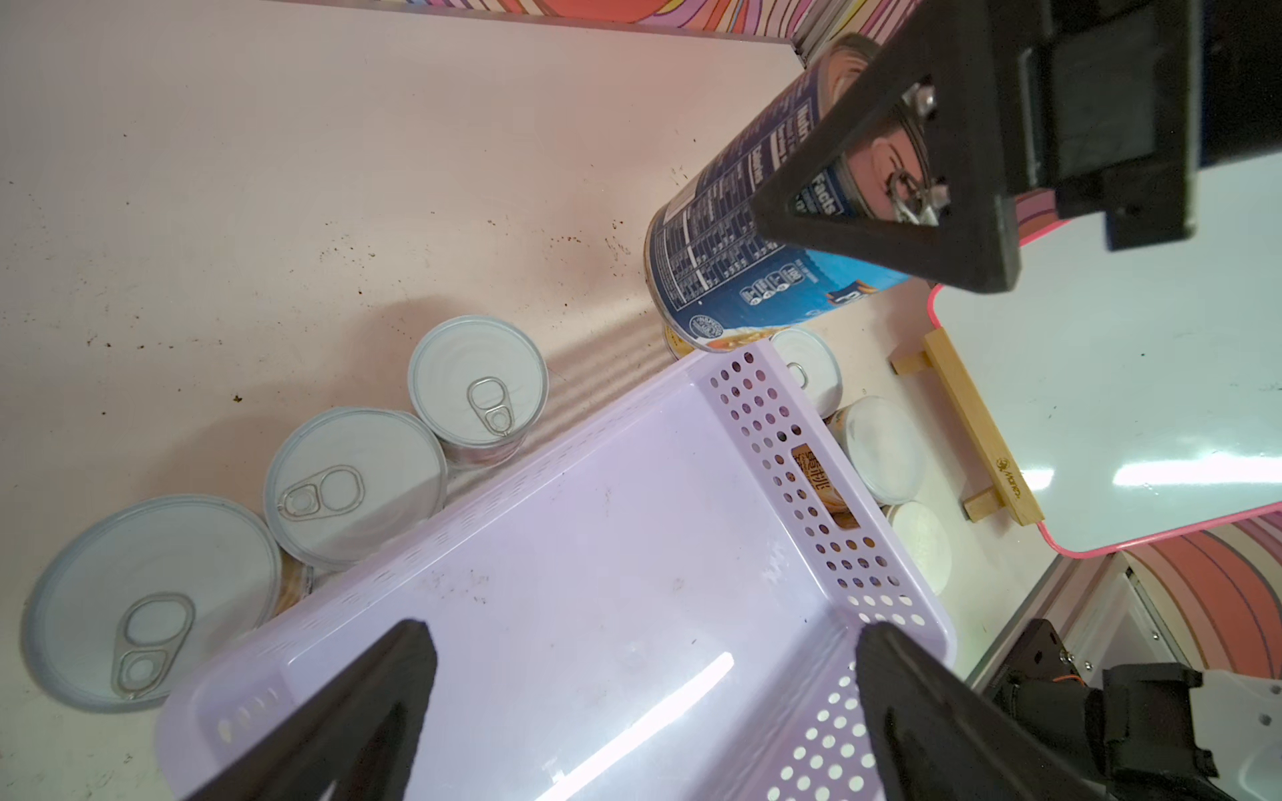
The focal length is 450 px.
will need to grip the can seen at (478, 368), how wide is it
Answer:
7.3 cm
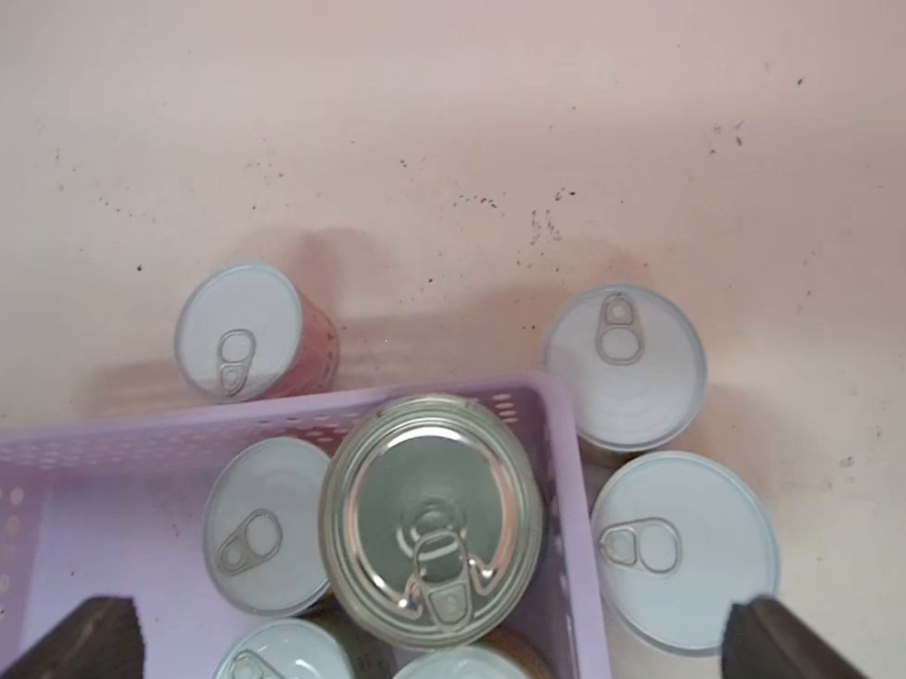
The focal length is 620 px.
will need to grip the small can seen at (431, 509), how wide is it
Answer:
8.7 cm
